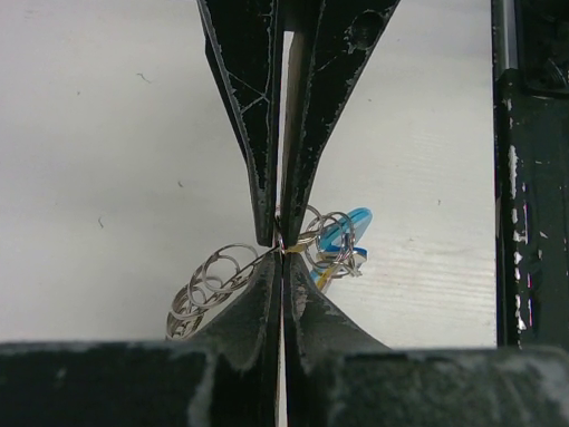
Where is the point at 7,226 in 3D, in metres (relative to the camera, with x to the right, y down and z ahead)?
(-0.217, 0.010, 0.341)

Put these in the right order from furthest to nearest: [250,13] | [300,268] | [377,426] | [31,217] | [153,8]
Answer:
[153,8]
[31,217]
[300,268]
[250,13]
[377,426]

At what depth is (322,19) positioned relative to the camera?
97 mm

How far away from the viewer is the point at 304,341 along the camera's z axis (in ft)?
0.252

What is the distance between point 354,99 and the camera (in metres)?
0.373

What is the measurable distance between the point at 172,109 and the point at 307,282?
0.299 metres

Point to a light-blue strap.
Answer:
(343, 233)

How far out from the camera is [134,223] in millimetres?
340

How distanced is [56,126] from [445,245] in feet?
1.098

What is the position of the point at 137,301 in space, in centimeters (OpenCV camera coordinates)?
(-10.7, 6.4, 32.0)

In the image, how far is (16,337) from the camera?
0.314 m

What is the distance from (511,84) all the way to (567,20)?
0.250 feet

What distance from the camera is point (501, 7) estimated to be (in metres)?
0.402

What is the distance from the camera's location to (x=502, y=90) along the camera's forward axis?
0.373 m

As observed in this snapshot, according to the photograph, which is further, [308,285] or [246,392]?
[308,285]

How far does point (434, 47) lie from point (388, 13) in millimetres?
333

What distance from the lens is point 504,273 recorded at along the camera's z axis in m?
0.322

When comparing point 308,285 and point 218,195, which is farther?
point 218,195
